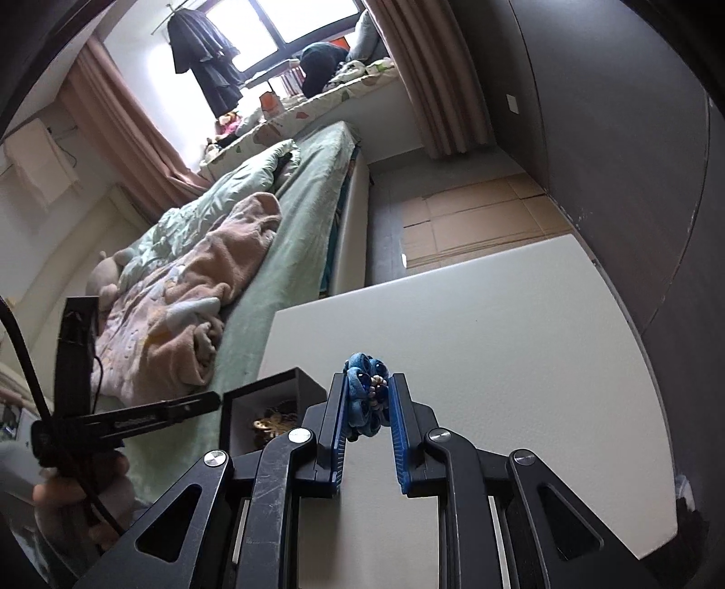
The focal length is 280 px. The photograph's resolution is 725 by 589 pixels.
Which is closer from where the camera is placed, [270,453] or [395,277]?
[270,453]

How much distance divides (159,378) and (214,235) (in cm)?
33.3

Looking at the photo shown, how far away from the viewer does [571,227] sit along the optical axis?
795 millimetres

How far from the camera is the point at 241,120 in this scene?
1870mm

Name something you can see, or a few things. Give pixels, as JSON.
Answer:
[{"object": "blue bracelet", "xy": [365, 399]}]

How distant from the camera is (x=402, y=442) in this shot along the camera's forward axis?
79 mm

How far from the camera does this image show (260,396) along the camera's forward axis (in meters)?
0.276

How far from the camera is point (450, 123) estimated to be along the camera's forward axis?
1216 mm

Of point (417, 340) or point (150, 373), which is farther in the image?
point (150, 373)

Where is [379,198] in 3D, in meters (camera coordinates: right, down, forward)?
(0.072, -0.619, 1.435)

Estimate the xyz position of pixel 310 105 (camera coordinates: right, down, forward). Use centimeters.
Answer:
(-33.1, -120.9, 128.4)

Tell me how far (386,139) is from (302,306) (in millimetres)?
1502

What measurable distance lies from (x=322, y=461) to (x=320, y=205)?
729 mm

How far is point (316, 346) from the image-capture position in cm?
34.1

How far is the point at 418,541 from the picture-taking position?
164 millimetres

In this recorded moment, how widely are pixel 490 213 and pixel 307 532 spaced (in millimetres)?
1168

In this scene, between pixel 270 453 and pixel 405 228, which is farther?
pixel 405 228

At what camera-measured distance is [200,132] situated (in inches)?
65.28
